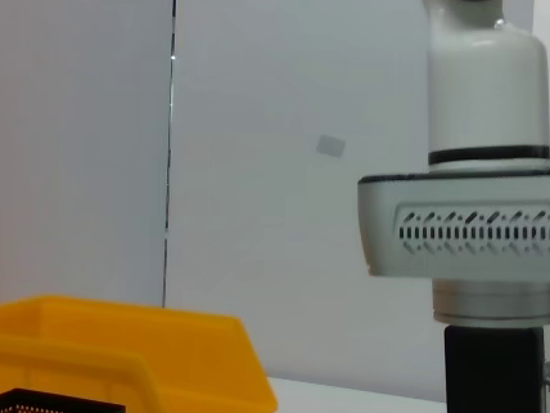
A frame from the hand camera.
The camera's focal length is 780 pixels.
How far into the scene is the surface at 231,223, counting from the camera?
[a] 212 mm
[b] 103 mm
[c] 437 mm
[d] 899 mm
d
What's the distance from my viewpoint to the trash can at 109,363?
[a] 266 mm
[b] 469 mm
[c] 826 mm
b
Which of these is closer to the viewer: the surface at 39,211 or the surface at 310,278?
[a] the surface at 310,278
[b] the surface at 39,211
b
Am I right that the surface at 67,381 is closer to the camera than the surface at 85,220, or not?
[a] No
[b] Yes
b
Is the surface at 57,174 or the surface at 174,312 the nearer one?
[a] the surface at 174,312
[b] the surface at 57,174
a
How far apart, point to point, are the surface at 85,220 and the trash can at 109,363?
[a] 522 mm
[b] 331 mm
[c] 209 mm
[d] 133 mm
b
